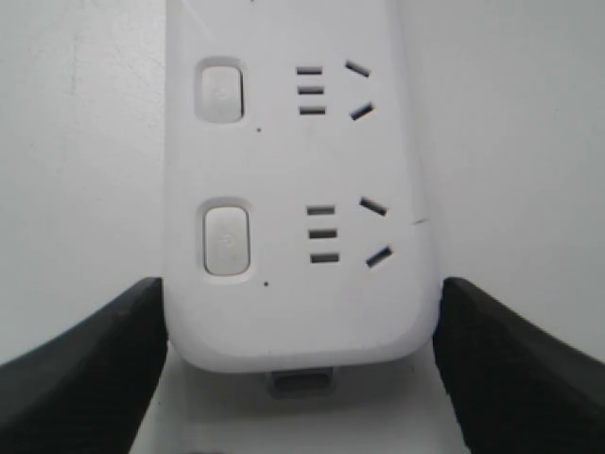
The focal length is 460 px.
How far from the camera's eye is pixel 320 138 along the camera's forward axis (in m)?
0.129

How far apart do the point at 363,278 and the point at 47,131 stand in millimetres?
115

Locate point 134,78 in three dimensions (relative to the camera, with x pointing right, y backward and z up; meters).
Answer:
(-0.058, -0.164, 0.045)

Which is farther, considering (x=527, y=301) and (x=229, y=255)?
(x=527, y=301)

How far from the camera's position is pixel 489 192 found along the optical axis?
0.539ft

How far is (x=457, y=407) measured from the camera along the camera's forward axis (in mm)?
112

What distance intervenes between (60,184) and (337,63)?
96 mm

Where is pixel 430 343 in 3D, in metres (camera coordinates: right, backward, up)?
(0.040, -0.146, -0.043)

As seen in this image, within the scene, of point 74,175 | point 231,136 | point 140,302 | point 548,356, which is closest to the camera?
point 548,356

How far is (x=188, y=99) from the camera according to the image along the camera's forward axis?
5.12 inches

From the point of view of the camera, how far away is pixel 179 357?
5.44 inches

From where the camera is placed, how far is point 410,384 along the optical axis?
142 mm

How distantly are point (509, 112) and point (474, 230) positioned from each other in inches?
1.95

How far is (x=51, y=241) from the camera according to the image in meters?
0.145

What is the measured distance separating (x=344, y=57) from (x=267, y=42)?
0.023m

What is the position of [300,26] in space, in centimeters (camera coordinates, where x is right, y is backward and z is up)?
(0.0, -14.0, 5.4)

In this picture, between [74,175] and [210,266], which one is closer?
[210,266]

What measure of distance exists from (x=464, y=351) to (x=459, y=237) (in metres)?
0.058

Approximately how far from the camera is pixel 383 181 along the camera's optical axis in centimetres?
12.7

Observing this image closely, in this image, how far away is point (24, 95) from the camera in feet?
0.521

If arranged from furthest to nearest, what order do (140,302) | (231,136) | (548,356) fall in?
(231,136)
(140,302)
(548,356)

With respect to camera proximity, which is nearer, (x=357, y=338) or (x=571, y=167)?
(x=357, y=338)

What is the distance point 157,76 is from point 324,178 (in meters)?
0.080
